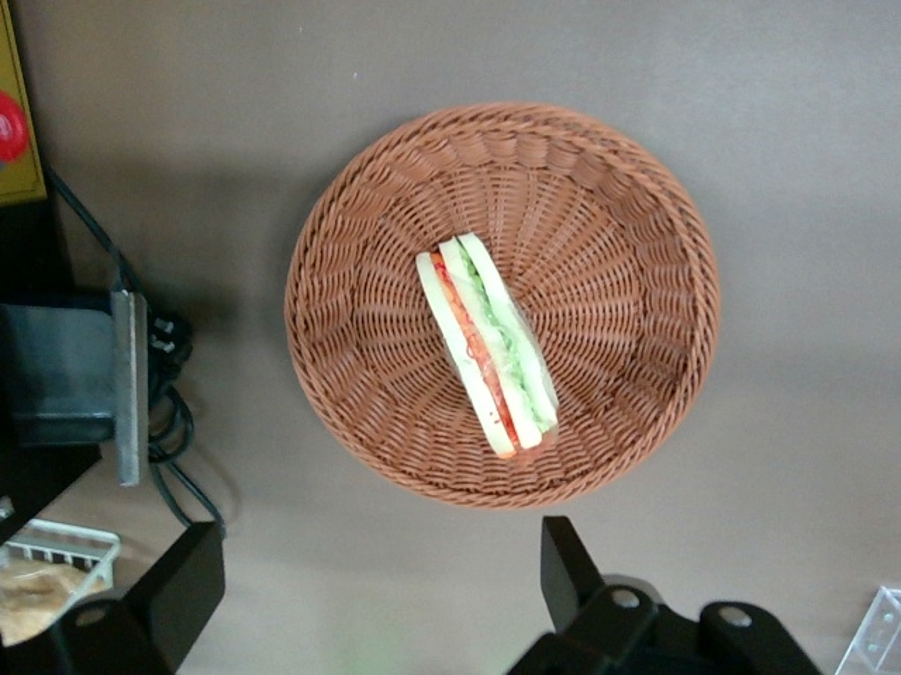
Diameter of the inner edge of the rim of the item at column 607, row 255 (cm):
27.4
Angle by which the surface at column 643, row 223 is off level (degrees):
62
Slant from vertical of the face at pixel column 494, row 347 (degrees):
39
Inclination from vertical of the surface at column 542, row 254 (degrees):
82
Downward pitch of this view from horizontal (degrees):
68
